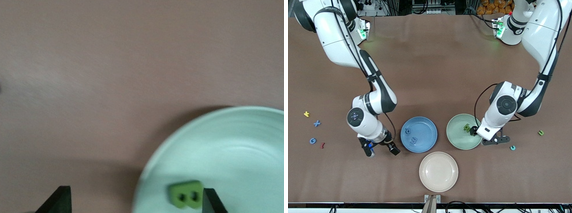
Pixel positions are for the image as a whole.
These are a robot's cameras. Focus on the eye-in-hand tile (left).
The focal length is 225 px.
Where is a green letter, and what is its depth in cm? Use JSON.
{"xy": [186, 194], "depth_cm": 20.8}
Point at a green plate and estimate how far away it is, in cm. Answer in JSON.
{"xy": [265, 163], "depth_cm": 21.6}
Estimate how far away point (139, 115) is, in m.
0.22
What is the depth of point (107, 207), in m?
0.22
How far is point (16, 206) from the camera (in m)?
0.22
